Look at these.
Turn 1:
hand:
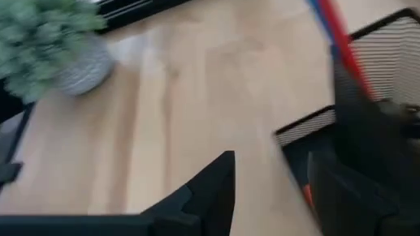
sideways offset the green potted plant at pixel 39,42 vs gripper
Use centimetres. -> 23.3 left
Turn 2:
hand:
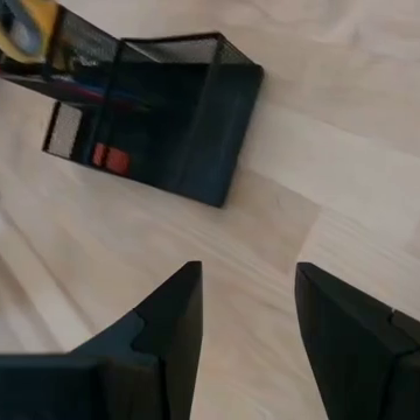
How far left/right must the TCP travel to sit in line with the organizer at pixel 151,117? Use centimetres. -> 6.3 left
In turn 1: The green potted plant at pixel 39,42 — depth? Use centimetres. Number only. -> 28.0
